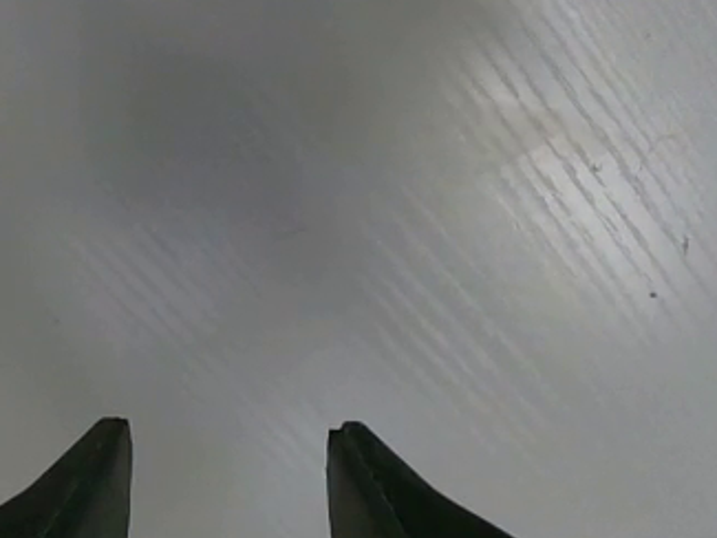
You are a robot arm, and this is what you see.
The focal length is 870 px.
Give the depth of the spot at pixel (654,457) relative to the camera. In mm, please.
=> 246
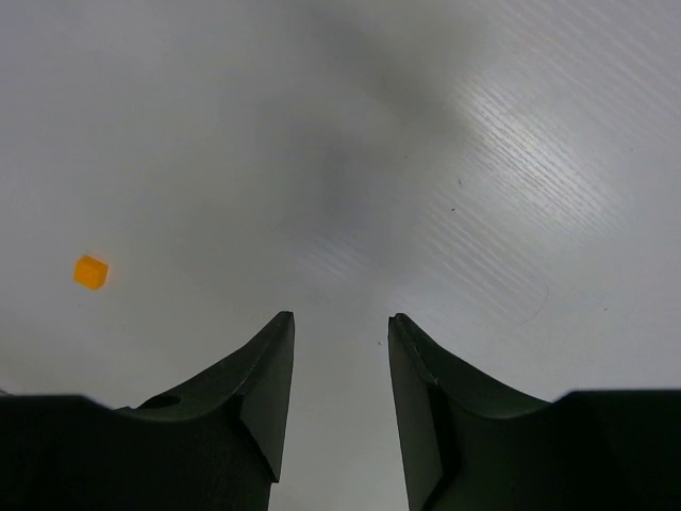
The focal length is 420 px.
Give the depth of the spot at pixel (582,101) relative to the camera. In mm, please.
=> 191
